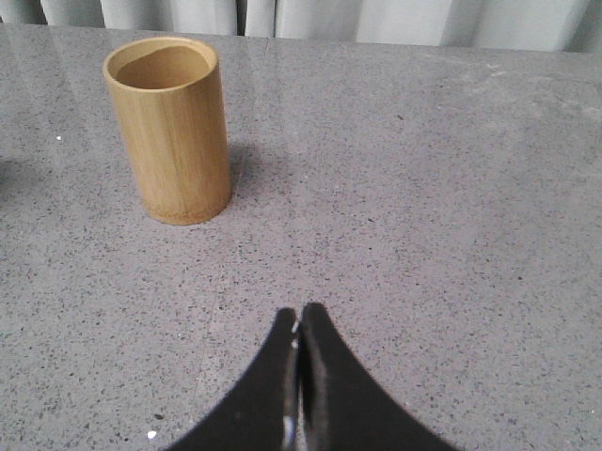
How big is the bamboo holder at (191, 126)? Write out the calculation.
Real span ≈ 14.7 cm
Opposite edges: (158, 38), (177, 224)
Span in the image = √((177 - 158)² + (224 - 38)²) = 187 px
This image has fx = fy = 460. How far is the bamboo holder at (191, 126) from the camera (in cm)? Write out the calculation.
Distance = focal length × real span / span in the image = 460 × 14.7 / 187 = 36.2 cm
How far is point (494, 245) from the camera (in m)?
0.391
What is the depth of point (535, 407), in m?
0.294
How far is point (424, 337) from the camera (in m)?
0.326
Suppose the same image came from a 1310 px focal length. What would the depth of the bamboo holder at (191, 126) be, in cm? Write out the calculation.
Distance = focal length × real span / span in the image = 1310 × 14.7 / 187 = 103.0 cm
